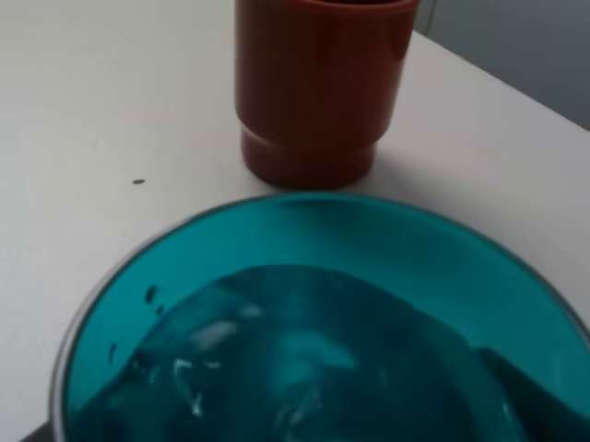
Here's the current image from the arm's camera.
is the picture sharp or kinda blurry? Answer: it's a bit soft and blurry overall.
Estimate the distance from the camera to the spot at x=213, y=181. Answer: 26.3 centimetres.
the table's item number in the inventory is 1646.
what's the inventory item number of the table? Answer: the table's inventory item number is 1646.
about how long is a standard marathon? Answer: about 42.2 km
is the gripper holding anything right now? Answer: no gripper fingers are clearly visible, so i can't see it holding anything.
How far into the scene is the spot at x=33, y=154, counting from the camera? Answer: 26.5 centimetres.
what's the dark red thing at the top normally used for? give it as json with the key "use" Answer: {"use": "holding drinks"}
